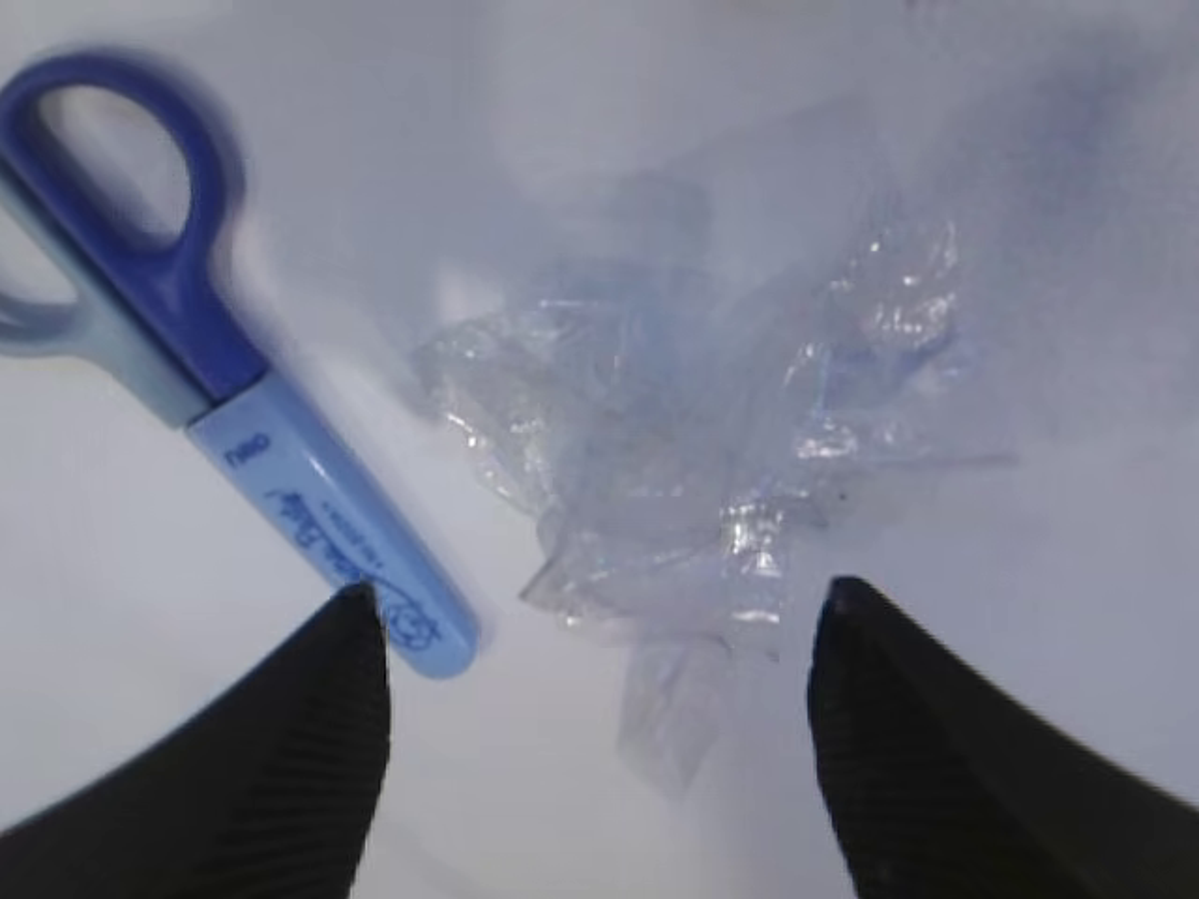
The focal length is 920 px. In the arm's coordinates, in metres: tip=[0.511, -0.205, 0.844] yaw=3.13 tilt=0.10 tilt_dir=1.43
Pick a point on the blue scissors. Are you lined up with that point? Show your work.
Blue scissors: at (227, 414)
Going straight down, the gripper lands at: (592, 417)
Offset right in the image ≈ -0.061 m
Offset up in the image ≈ 0.005 m
Image right, in the arm's axes = (cos(yaw), sin(yaw)) = (cos(3.13), sin(3.13)) = (-1.000, 0.012)
Image up, in the arm's axes = (-sin(yaw), cos(yaw)) = (-0.012, -1.000)
Move = offset right * image right + offset up * image up = -0.061 * (-1.000, 0.012) + 0.005 * (-0.012, -1.000) = (0.061, -0.006) m
Target = tip + move = (0.511, -0.205) + (0.061, -0.006) = (0.572, -0.211) m
Distance to move = sqrt(0.061^2 + (-0.006)^2) = 0.061 m
Lined up (within 0.02 m)? 0.061 >= 0.02, so no
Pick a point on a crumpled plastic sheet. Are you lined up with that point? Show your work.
Crumpled plastic sheet: at (694, 508)
Going straight down, the gripper lands at: (592, 417)
Offset right in the image ≈ 0.018 m
Offset up in the image ≈ -0.019 m
Image right, in the arm's axes = (cos(yaw), sin(yaw)) = (cos(3.13), sin(3.13)) = (-1.000, 0.012)
Image up, in the arm's axes = (-sin(yaw), cos(yaw)) = (-0.012, -1.000)
Move = offset right * image right + offset up * image up = 0.018 * (-1.000, 0.012) + (-0.019) * (-0.012, -1.000) = (-0.018, 0.019) m
Target = tip + move = (0.511, -0.205) + (-0.018, 0.019) = (0.493, -0.186) m
Distance to move = sqrt((-0.018)^2 + 0.019^2) = 0.026 m
Lined up (within 0.02 m)? 0.026 >= 0.02, so no
